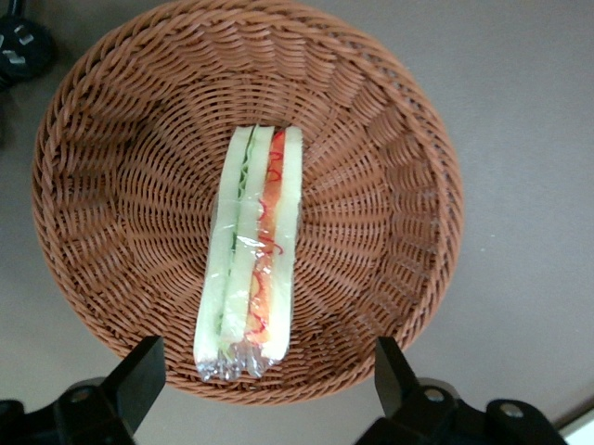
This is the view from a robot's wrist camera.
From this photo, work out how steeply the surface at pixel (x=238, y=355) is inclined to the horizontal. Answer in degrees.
23
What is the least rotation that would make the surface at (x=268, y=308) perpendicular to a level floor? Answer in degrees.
48
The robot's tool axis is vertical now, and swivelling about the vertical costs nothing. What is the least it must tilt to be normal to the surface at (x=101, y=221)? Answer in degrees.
62
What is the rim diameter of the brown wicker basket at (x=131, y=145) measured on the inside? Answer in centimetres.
27.6
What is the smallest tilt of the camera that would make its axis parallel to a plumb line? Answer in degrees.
19
